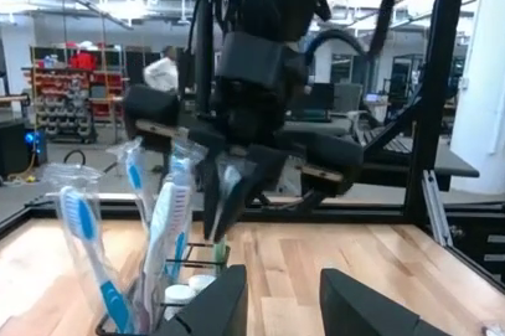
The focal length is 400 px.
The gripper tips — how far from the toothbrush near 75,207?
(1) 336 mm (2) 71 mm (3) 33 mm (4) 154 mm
(4) 154 mm
